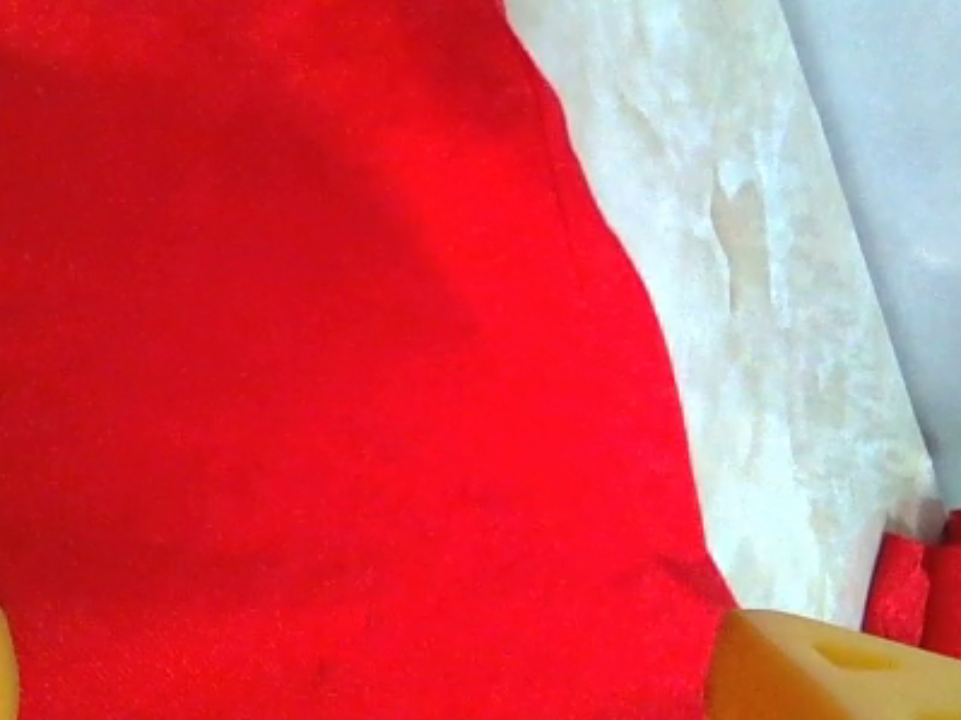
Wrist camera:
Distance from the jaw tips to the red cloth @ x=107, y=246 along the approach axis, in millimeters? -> 29 millimeters from the fingertips.
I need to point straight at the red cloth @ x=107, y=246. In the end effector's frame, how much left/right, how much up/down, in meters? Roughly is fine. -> Move the gripper 0.03 meters left and 0.03 meters up.
